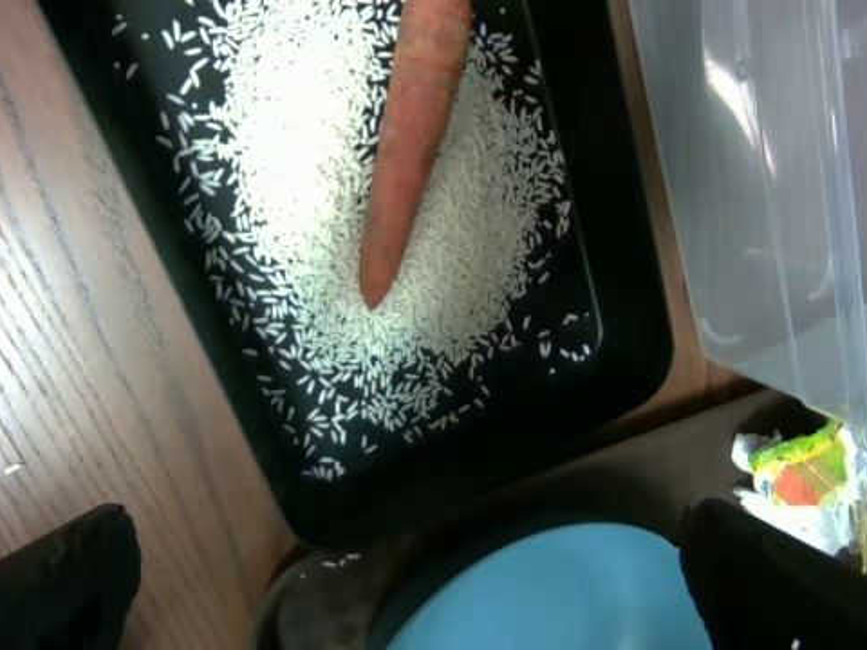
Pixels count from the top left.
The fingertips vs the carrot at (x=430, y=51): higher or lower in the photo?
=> Lower.
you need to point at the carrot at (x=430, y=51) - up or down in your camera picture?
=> Up.
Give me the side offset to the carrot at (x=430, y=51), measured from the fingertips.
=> Right by 10 mm.
